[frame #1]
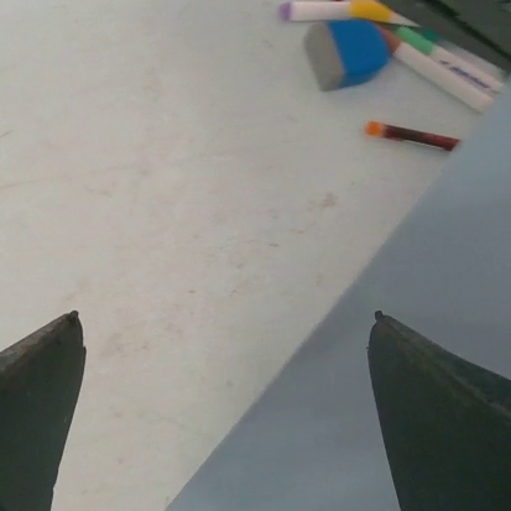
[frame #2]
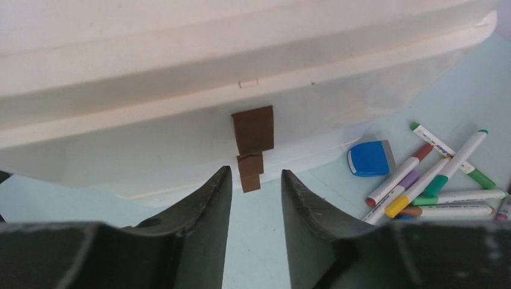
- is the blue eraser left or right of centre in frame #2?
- right
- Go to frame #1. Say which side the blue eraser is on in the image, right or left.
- right
